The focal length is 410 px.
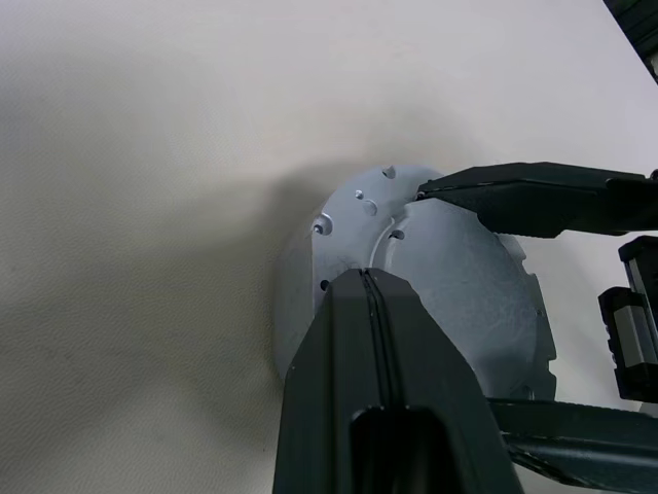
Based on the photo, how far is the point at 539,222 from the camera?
5.32 inches

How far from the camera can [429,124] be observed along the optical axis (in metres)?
0.196

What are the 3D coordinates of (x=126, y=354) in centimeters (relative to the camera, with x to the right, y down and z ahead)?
(-5.1, 2.7, 10.2)

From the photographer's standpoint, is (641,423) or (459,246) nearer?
(641,423)

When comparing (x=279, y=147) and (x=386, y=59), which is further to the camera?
(x=386, y=59)

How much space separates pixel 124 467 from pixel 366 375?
0.070m

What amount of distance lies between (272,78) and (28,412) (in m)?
0.129

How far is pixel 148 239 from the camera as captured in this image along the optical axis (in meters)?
0.114

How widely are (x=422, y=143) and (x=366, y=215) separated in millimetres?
85

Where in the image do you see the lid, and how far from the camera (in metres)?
(452,279), 0.122 metres

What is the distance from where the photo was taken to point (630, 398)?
12.1cm

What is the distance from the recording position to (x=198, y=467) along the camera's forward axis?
0.334ft

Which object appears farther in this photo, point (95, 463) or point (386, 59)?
point (386, 59)

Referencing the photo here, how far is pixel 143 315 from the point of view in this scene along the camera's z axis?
4.20 inches

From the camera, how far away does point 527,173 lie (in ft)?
0.399

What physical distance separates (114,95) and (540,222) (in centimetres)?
14.1

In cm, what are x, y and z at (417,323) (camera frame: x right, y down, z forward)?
(1.5, 1.3, 7.0)

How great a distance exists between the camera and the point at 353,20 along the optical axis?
0.633 ft
